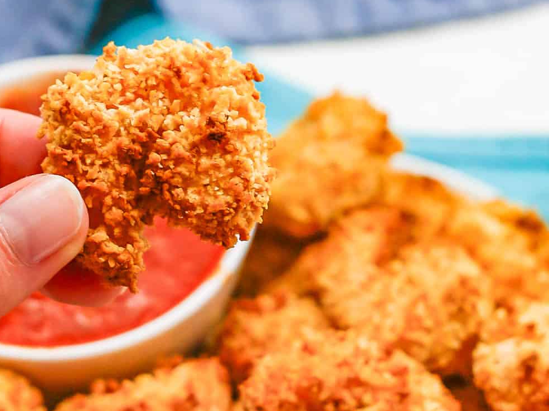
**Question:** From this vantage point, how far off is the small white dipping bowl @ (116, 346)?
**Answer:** Maybe 0.366 m.

